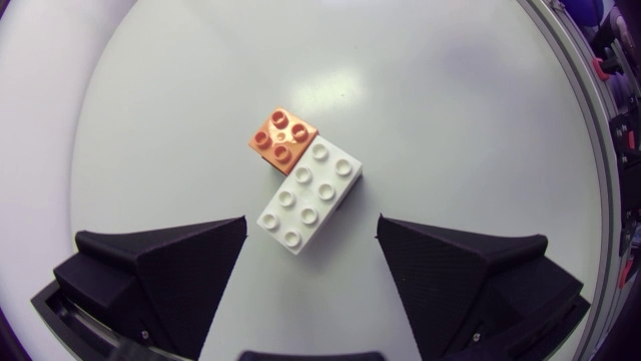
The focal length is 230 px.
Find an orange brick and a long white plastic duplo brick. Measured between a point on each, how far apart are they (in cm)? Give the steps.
Orange brick: at (283, 136), depth: about 13.3 cm
Long white plastic duplo brick: at (324, 175), depth: about 12.5 cm
Gap across the image: about 3.2 cm
Depth gap = 13.3 - 12.5 = 0.8 cm
Distance = sqrt(gap across the image^2 + depth gap^2) = sqrt(3.2^2 + 0.8^2) = 3.3 cm
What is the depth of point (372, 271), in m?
0.14
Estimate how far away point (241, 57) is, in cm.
20.8
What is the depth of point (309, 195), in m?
0.12
